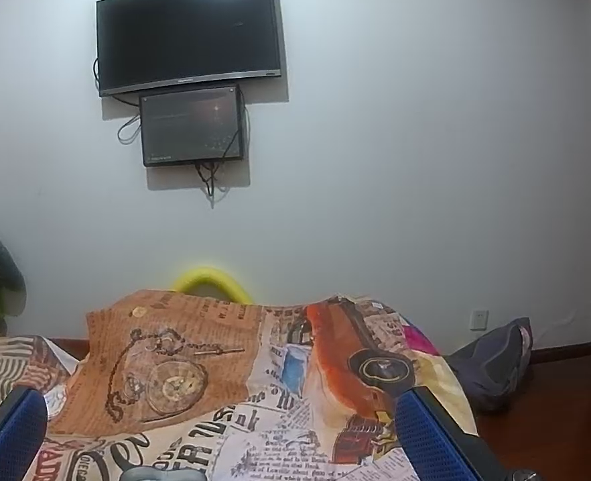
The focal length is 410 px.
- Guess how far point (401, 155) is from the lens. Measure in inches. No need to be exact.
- Its depth is about 63 in.
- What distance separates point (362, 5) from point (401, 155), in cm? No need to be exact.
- Best guess: 64 cm.
